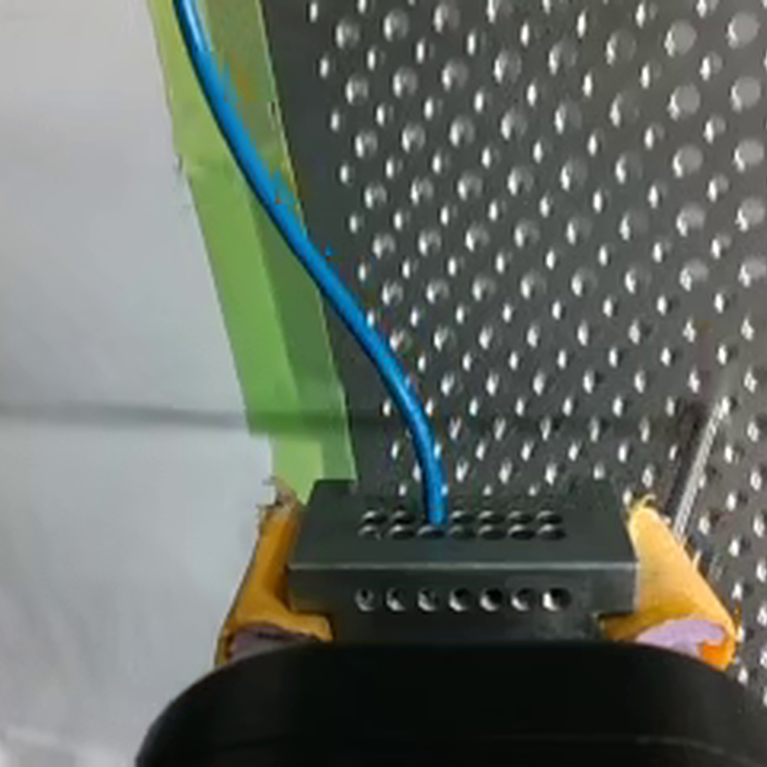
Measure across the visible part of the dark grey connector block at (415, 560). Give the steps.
Physical span ≈ 4.0 cm
Edges: (289, 560), (634, 560)
Span in the image = 634 - 289 = 345 px
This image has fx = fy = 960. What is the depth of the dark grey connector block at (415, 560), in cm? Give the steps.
Distance from the camera = focal length × physical span / span in the image = 960 × 4.0 / 345 = 11.1 cm
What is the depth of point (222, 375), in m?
0.44
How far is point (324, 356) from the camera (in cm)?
41.2
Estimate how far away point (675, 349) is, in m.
0.36
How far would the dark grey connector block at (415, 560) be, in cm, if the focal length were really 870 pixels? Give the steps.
Distance from the camera = focal length × physical span / span in the image = 870 × 4.0 / 345 = 10.1 cm
